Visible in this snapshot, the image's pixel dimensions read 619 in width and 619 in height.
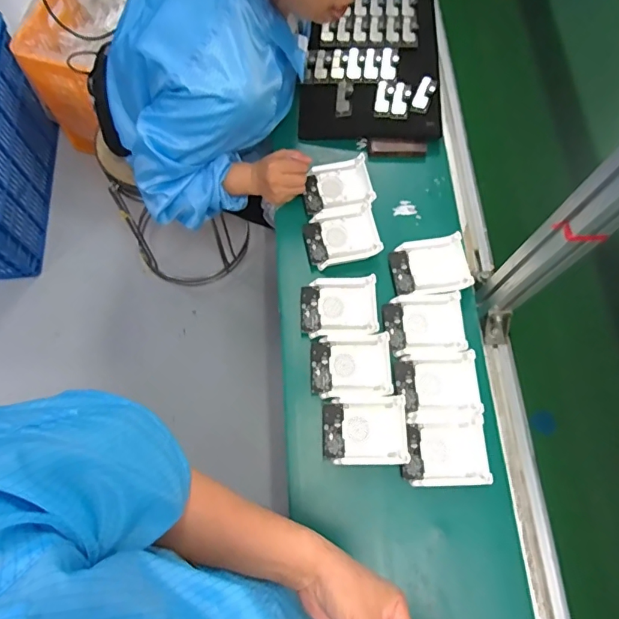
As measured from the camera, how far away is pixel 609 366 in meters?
0.706

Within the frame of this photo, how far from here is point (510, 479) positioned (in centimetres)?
66.6

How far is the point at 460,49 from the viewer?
1151mm

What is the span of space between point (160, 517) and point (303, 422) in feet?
1.183

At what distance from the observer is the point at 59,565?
202 millimetres

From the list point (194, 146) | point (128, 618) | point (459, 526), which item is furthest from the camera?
point (194, 146)

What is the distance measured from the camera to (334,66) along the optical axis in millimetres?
888

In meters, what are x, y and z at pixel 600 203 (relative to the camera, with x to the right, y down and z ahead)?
(0.273, -0.099, 0.449)

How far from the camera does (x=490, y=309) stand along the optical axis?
72.0cm

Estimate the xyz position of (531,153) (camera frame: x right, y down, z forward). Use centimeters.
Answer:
(48.9, -34.3, 105.5)

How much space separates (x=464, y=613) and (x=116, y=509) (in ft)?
1.677

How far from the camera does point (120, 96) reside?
0.867m

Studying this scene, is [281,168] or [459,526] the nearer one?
[459,526]

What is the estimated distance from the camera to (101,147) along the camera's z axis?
1.166 meters

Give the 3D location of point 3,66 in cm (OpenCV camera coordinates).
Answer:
(-93.6, -74.1, 146.1)

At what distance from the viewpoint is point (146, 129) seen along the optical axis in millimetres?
737

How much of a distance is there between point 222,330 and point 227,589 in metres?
1.271

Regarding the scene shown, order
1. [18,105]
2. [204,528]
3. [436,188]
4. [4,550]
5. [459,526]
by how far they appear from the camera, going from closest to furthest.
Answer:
[4,550]
[204,528]
[459,526]
[436,188]
[18,105]

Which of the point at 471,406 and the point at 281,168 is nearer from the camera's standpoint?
the point at 471,406

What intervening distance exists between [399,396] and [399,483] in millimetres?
118

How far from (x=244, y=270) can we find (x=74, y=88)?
76.7 centimetres

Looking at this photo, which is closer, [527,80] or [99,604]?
[99,604]

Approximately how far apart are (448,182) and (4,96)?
1401mm
